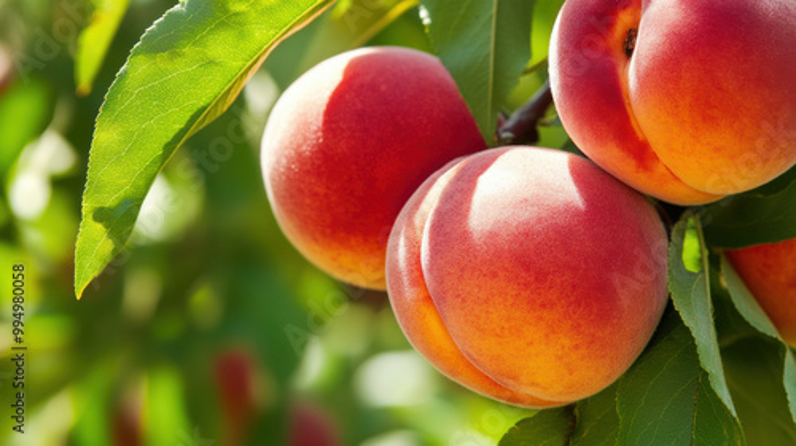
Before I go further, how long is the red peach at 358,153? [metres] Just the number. 0.067
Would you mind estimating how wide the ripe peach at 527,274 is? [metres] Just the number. 0.070
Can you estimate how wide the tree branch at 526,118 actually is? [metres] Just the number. 0.009
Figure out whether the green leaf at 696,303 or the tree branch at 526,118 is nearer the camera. green leaf
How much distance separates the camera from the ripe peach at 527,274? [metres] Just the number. 0.328
